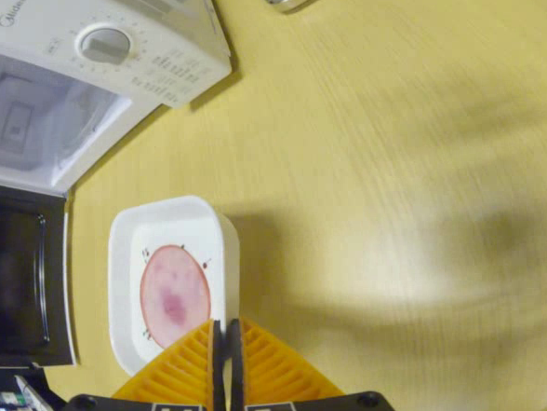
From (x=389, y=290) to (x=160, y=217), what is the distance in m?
0.16

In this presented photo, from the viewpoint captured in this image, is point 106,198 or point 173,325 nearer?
point 173,325

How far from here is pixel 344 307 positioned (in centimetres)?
18.5

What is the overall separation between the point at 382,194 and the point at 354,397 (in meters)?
0.14

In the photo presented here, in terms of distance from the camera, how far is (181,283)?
0.18m

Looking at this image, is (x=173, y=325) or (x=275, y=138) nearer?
(x=173, y=325)

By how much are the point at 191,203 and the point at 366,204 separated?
0.365 ft

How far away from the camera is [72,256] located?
422mm

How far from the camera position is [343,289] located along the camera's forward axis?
18.8 centimetres

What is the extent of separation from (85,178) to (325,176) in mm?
421

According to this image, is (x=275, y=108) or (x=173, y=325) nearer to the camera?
(x=173, y=325)

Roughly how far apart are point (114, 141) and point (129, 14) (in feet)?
0.82

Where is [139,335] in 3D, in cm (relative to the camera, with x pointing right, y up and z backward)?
(-9.8, -11.4, -19.3)

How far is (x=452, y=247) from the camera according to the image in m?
0.16

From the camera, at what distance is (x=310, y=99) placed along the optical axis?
0.23 m

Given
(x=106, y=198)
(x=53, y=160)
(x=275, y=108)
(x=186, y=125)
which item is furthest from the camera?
(x=53, y=160)

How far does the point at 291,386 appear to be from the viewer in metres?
0.09

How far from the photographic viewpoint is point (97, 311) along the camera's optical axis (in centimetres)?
35.5

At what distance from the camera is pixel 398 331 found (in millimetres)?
161

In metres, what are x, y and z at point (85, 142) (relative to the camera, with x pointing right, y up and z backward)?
(-0.267, 0.106, -0.362)

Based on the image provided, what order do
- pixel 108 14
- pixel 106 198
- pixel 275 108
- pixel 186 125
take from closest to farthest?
pixel 108 14 < pixel 275 108 < pixel 186 125 < pixel 106 198

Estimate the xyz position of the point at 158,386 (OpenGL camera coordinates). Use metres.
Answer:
(-0.036, -0.071, -0.079)

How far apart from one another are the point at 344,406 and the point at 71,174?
0.52 metres
